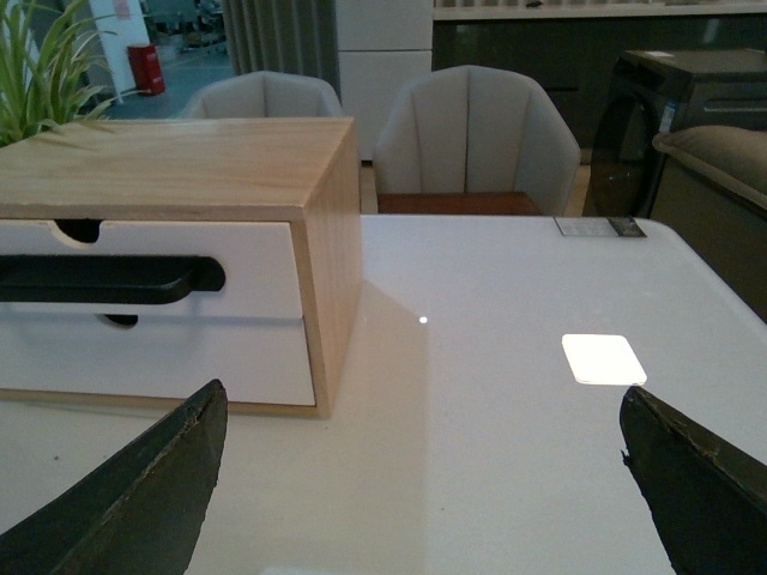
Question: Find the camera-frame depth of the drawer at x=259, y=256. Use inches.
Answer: The drawer at x=259, y=256 is at a depth of 13.6 inches.

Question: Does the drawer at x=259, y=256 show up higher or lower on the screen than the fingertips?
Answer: The drawer at x=259, y=256 is higher in the image.

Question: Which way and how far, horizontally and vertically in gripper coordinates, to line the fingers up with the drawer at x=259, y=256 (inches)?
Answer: Aligning the claw with the drawer at x=259, y=256 in the end effector's frame takes 3.9 inches left and 3.2 inches down.

